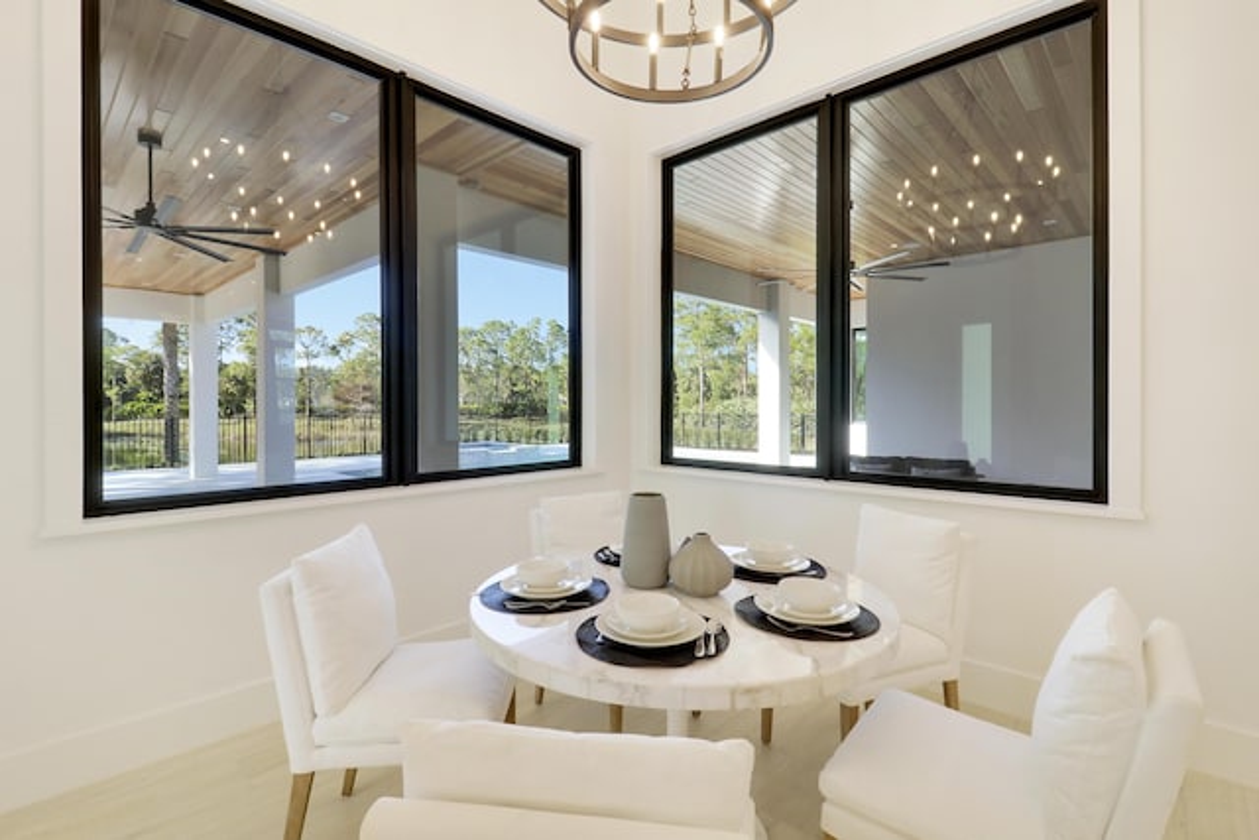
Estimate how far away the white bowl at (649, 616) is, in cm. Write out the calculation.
Edges: (608, 611), (681, 615)
Actual span ≈ 16.9 cm
Span in pixels = √((681 - 608)² + (615 - 611)²) = 73 px
Focal length ≈ 590 px
Depth = focal length · actual span / span in pixels = 590 · 16.9 / 73 = 136.6 cm
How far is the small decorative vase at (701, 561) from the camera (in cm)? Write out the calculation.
Edges: (701, 531), (701, 598)
Actual span ≈ 18.0 cm
Span in pixels = 598 - 531 = 67 px
Depth = focal length · actual span / span in pixels = 590 · 18.0 / 67 = 158.5 cm
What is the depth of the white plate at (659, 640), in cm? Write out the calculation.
Edges: (596, 630), (707, 624)
Actual span ≈ 25.6 cm
Span in pixels = √((707 - 596)² + (630 - 624)²) = 111 px
Depth = focal length · actual span / span in pixels = 590 · 25.6 / 111 = 136.1 cm
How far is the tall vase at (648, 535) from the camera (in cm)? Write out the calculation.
Edges: (653, 491), (641, 589)
Actual span ≈ 28.3 cm
Span in pixels = √((653 - 641)² + (589 - 491)²) = 99 px
Depth = focal length · actual span / span in pixels = 590 · 28.3 / 99 = 168.7 cm
